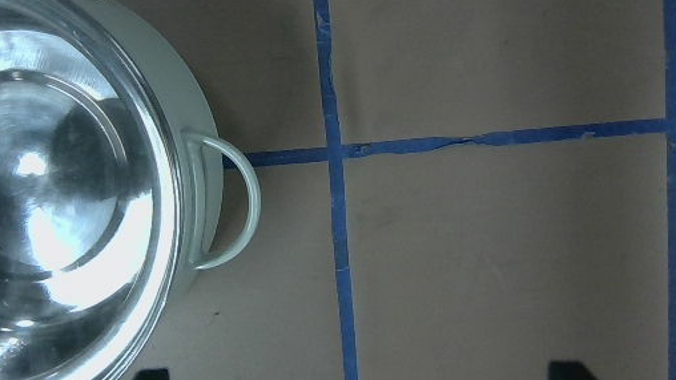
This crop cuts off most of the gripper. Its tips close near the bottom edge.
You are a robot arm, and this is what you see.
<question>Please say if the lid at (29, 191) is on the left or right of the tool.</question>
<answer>left</answer>
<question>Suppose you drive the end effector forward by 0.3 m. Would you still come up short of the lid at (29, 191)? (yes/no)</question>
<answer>No</answer>
